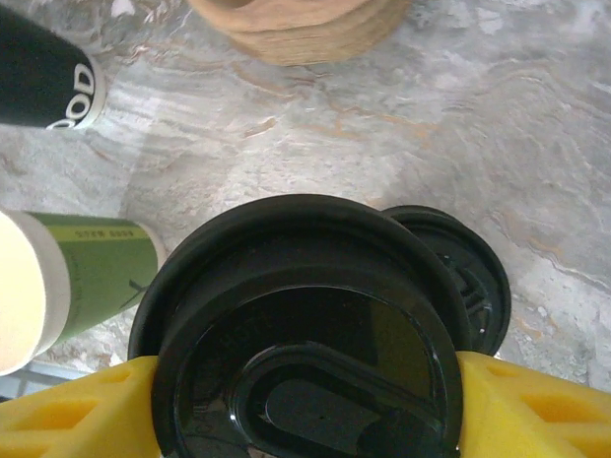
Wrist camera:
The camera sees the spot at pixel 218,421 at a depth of 8.5 cm.
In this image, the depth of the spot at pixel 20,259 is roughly 18.4 cm.
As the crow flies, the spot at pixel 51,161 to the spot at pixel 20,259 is 16.9 cm.
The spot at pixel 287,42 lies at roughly 18.0 cm from the camera.
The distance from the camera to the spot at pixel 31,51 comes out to 23.2 cm.
